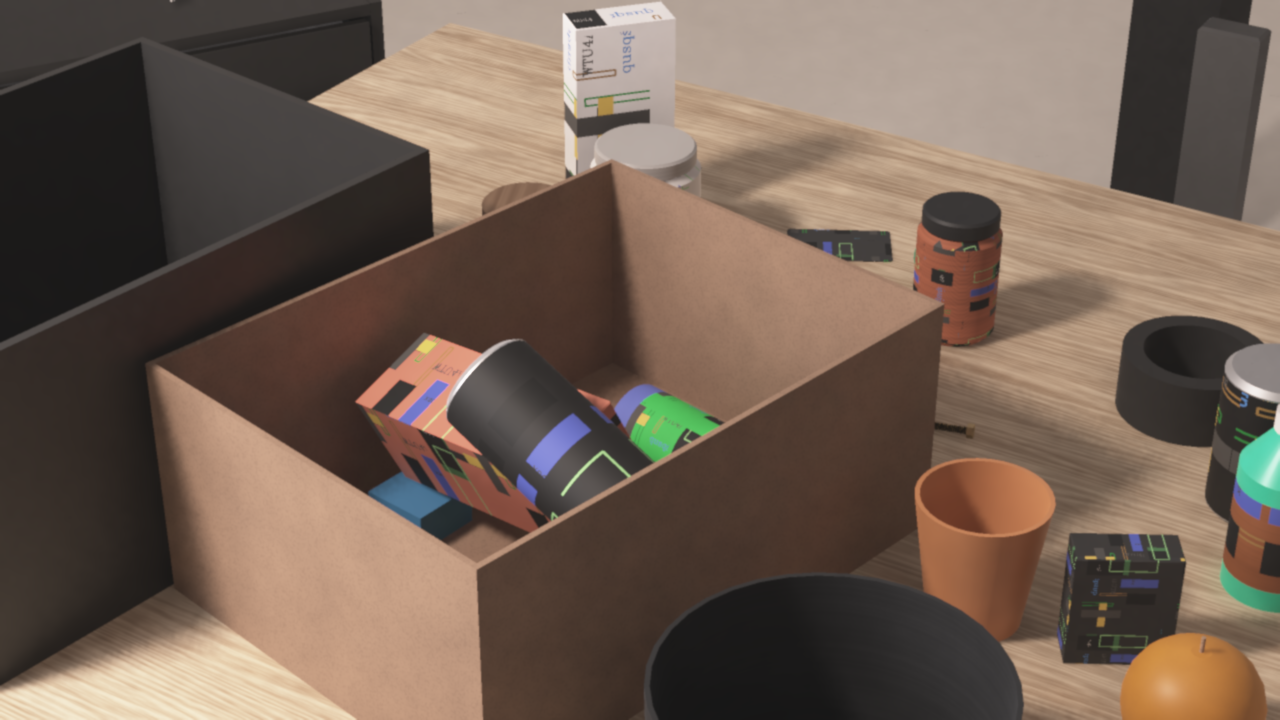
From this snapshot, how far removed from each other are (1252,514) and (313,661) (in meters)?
0.589

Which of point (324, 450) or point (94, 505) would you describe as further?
point (324, 450)

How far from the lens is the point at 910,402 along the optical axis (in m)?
1.432

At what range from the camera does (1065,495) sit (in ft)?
5.032

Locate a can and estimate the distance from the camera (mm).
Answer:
(540, 429), 1270 mm

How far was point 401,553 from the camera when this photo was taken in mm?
1221

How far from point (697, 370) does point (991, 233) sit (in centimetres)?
24.8

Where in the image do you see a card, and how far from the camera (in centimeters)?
(848,243), 184.9 centimeters

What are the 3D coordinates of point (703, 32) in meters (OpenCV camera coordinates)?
(0.112, -0.576, 3.916)

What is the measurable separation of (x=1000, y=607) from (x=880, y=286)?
223 millimetres

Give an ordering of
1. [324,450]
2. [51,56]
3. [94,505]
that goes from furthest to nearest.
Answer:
1. [51,56]
2. [324,450]
3. [94,505]

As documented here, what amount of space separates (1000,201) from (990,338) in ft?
0.777

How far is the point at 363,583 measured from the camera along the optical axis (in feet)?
4.144

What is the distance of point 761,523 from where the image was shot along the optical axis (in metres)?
1.357

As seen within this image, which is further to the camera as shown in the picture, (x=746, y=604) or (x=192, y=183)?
(x=192, y=183)

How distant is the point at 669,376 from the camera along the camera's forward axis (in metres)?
1.636

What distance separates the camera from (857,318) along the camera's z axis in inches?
58.01

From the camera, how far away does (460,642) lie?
121.1 centimetres

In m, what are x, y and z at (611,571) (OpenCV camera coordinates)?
(-0.016, 0.120, 1.262)
